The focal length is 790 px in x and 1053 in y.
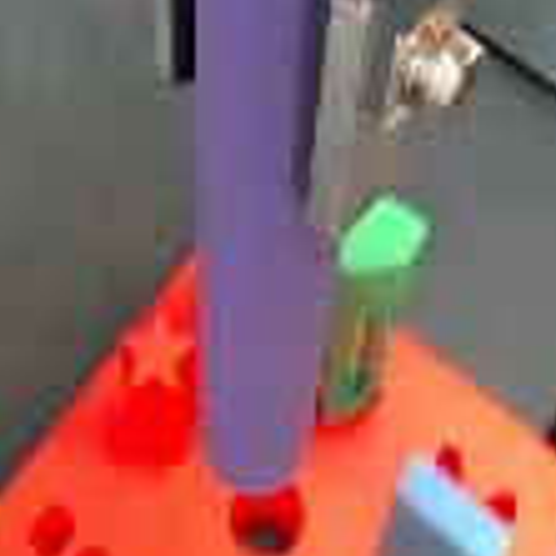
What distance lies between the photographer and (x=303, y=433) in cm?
22.9

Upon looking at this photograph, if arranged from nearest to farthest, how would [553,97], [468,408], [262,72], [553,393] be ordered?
[262,72], [468,408], [553,393], [553,97]

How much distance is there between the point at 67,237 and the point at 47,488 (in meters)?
0.116

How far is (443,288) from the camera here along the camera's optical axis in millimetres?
520

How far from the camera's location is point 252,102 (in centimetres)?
14.5

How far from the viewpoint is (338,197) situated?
0.139m

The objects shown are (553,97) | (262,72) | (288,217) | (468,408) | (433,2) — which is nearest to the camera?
(433,2)

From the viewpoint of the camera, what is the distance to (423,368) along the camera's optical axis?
0.430 metres

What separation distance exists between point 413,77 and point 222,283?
72 millimetres

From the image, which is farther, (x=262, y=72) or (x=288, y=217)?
(x=288, y=217)

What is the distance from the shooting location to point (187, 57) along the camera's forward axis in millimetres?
164

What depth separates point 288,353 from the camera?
193 mm

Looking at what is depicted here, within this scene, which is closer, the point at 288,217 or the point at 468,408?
the point at 288,217

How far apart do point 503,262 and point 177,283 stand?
225 millimetres

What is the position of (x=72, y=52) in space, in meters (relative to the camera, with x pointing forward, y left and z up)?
(0.448, 0.120, 0.098)

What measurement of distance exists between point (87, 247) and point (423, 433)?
0.673 feet

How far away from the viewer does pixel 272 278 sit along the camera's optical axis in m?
0.175

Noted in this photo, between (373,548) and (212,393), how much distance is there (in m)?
0.192

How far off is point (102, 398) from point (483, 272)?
0.857 feet

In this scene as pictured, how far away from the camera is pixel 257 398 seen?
8.04 inches

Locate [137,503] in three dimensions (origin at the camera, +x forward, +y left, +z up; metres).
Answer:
(0.383, 0.069, -0.083)

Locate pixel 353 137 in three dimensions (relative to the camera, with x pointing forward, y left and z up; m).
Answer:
(0.130, -0.012, 0.017)

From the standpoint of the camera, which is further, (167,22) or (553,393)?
(553,393)
